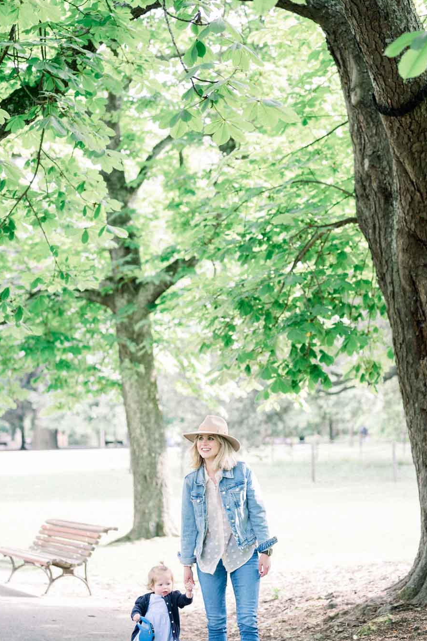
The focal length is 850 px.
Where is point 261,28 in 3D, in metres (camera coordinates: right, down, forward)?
(0.72, -4.40, 13.05)

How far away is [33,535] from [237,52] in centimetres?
1581

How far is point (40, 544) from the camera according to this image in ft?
38.1

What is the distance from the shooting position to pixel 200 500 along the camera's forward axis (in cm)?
540

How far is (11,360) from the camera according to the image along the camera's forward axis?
17.4 m

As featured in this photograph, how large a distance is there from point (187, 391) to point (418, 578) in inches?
447

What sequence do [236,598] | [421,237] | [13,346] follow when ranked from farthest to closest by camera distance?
[13,346]
[421,237]
[236,598]

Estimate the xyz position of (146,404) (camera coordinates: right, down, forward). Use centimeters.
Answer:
(-128, 160, 1623)

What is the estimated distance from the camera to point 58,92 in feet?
22.6

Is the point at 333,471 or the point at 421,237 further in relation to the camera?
the point at 333,471

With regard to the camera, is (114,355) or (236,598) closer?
(236,598)

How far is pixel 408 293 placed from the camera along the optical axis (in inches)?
290

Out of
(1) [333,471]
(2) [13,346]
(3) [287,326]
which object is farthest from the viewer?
(1) [333,471]

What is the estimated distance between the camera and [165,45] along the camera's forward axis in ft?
51.3

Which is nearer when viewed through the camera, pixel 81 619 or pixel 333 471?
pixel 81 619

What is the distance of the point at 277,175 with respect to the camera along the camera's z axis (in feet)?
36.8

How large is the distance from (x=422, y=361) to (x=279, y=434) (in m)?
37.7

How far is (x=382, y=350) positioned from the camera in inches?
446

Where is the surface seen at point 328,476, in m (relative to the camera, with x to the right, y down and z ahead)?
(4.84, 6.56, 35.65)

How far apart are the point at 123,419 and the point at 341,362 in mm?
18661

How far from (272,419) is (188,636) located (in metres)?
34.5

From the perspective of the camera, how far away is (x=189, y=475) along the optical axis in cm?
538

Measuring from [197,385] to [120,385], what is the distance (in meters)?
1.63
